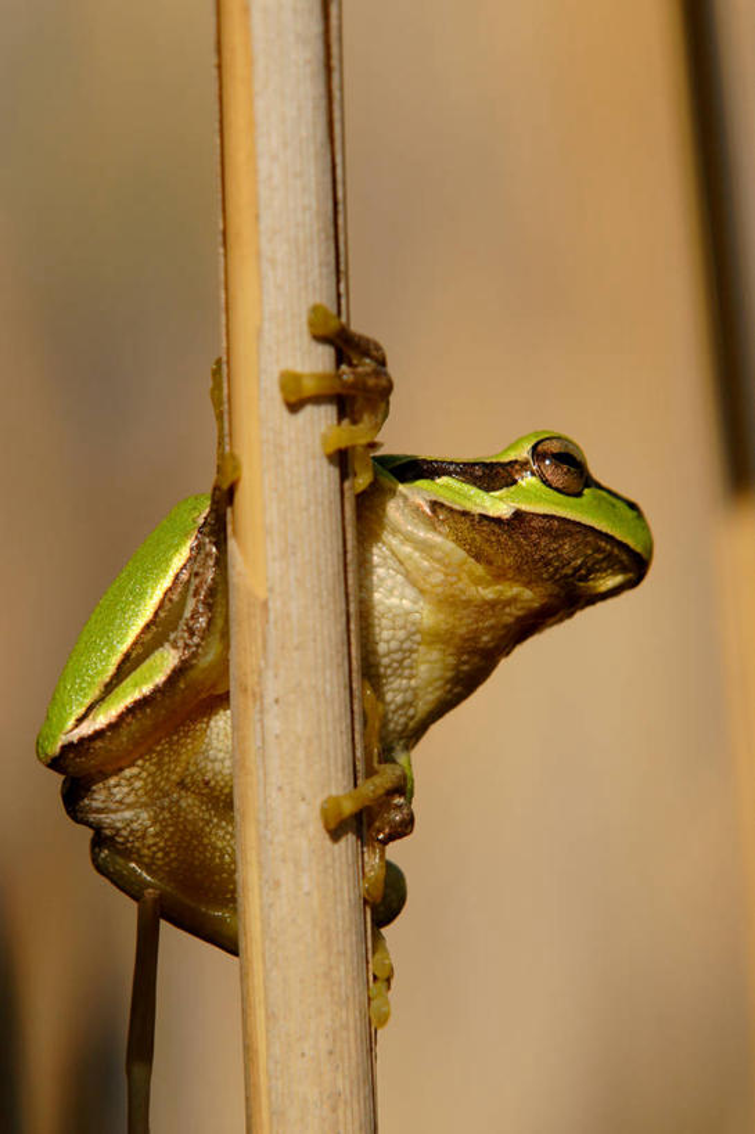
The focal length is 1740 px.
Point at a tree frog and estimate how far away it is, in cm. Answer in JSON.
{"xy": [414, 640], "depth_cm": 10.9}
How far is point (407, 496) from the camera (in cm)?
10.4
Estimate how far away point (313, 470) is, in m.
0.08
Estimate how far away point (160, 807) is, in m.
0.11
